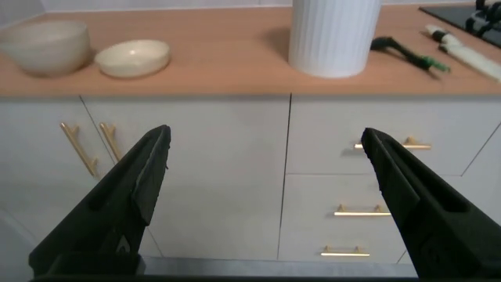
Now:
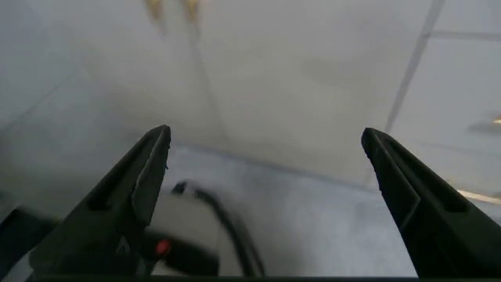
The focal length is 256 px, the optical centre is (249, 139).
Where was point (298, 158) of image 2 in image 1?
[224, 252]
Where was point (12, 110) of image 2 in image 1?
out of view
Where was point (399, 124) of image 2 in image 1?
[287, 222]
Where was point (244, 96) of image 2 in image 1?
[174, 217]
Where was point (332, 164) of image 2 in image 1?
[250, 252]
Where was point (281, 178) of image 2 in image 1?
[212, 264]
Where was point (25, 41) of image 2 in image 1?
out of view
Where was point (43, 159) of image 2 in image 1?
out of view
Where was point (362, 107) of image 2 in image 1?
[261, 215]
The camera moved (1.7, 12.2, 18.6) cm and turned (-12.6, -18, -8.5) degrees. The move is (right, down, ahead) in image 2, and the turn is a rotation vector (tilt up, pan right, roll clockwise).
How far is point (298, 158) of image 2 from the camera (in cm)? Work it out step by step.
In image 1: (224, 252)
Lens distortion: small
Corrected for the turn = (224, 252) rotated by (12.6, 18, 8.5) degrees = (293, 192)
Shift in y = 192 - 158 = 34 px
Pixels from centre = 192 - 139 = 53 px
Depth = (focal length · move down - pixels from centre · move ahead) / shift = (256 · 12.2 - 53 · 18.6) / 34 = (3123.2 - 985.8) / 34 = 2137.4 / 34 = 62.9 cm
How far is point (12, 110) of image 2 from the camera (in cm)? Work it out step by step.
In image 1: out of view, so can't triangulate
Depth by eye ≈ 61.9 cm
